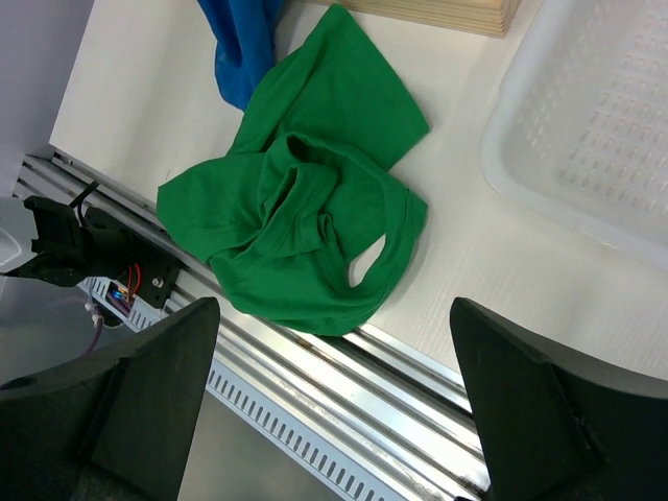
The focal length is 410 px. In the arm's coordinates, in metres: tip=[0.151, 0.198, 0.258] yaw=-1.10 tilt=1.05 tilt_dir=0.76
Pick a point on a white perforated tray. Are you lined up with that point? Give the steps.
White perforated tray: pixel (574, 146)
Going straight down, the gripper lands at: (458, 304)
Gap right in the image: about 0.099 m
Gap up in the image: about 0.128 m
Image right, in the arm's axes = (cos(yaw), sin(yaw)) = (cos(-1.10), sin(-1.10)) = (0.454, -0.891)
Image up, in the arm's axes = (-sin(yaw), cos(yaw)) = (0.891, 0.454)
Move = gap right * image right + gap up * image up = 0.099 * (0.454, -0.891) + 0.128 * (0.891, 0.454) = (0.159, -0.030) m
New position = tip + move = (0.151, 0.198) + (0.159, -0.030) = (0.310, 0.168) m
Length of the move = sqrt(0.159^2 + (-0.030)^2) = 0.162 m
Lined up (within 0.02 m)? 0.162 >= 0.02, so no
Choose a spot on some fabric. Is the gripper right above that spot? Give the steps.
Fabric: pixel (279, 213)
Going straight down, the gripper lands at: (458, 304)
Gap right in the image: about -0.147 m
Gap up in the image: about 0.085 m
Image right, in the arm's axes = (cos(yaw), sin(yaw)) = (cos(-1.10), sin(-1.10)) = (0.454, -0.891)
Image up, in the arm's axes = (-sin(yaw), cos(yaw)) = (0.891, 0.454)
Move = gap right * image right + gap up * image up = -0.147 * (0.454, -0.891) + 0.085 * (0.891, 0.454) = (0.009, 0.170) m
New position = tip + move = (0.151, 0.198) + (0.009, 0.170) = (0.160, 0.368) m
Length of the move = sqrt(0.009^2 + 0.170^2) = 0.170 m
Lined up (within 0.02 m)? 0.170 >= 0.02, so no
